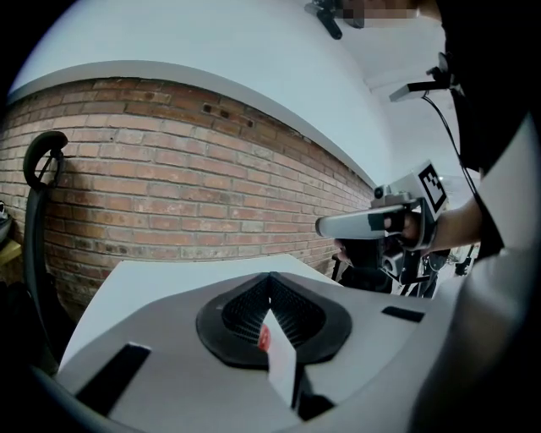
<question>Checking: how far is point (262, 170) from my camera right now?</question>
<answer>0.545 m</answer>
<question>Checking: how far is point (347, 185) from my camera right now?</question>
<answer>1.004 m</answer>
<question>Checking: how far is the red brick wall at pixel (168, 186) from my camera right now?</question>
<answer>0.357 m</answer>
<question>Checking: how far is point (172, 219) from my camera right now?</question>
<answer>0.378 m</answer>
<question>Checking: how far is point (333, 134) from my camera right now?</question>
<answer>0.590 m</answer>
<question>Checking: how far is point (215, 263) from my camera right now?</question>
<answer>0.473 m</answer>
